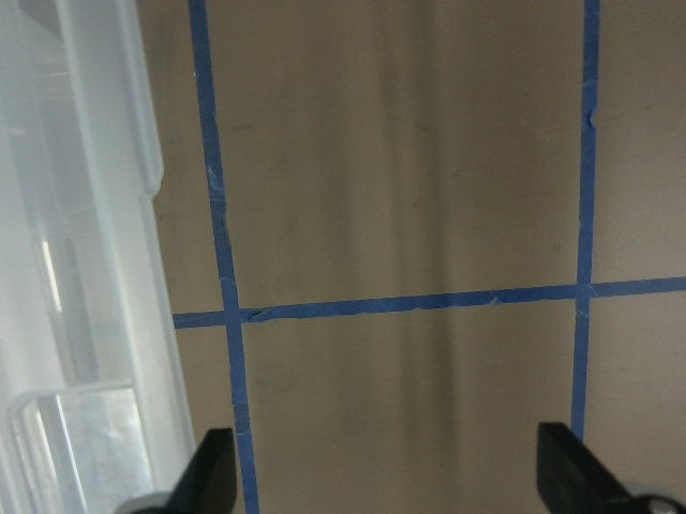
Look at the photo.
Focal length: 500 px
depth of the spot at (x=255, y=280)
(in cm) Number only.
32.2

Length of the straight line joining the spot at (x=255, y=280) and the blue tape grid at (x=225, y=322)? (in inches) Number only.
1.4

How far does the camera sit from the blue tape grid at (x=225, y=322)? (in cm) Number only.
32.6

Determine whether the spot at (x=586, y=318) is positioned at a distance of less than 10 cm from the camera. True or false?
False.

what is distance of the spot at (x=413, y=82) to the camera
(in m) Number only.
0.303

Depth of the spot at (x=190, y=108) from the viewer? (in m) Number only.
0.298

